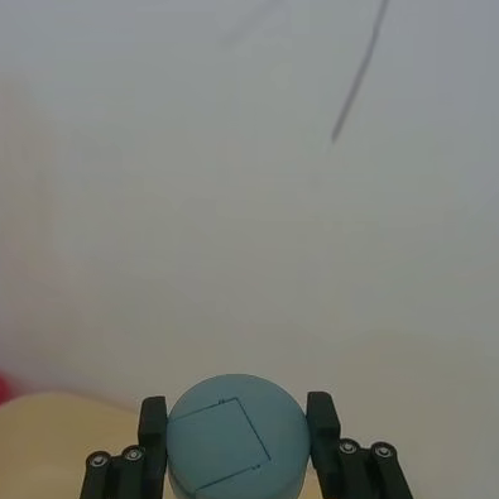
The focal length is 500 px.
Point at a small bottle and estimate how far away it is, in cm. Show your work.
Pixel: (236, 446)
Edge pixels: (167, 447), (310, 443)
Size in pixels = √((310 − 167)² + (447 − 443)²) = 143 px
Real size ≈ 4.6 cm
Depth = focal length × real size ÷ size in pixels = 500 × 4.6 ÷ 143 = 16.1 cm
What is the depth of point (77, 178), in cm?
33.4
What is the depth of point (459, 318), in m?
0.291
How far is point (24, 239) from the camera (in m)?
0.369
